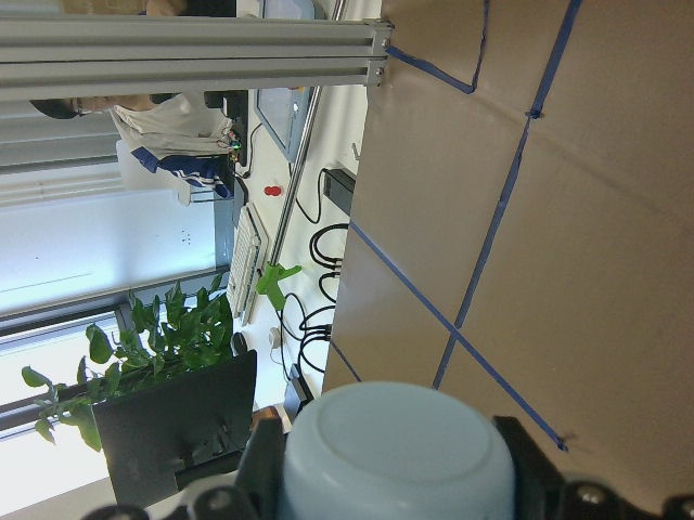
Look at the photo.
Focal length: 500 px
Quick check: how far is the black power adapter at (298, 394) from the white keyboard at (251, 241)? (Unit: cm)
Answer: Approx. 39.2 cm.
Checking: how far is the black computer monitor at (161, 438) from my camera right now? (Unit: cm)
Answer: Approx. 102.0 cm.
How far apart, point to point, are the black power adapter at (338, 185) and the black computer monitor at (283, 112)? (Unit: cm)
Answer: Approx. 22.5 cm.
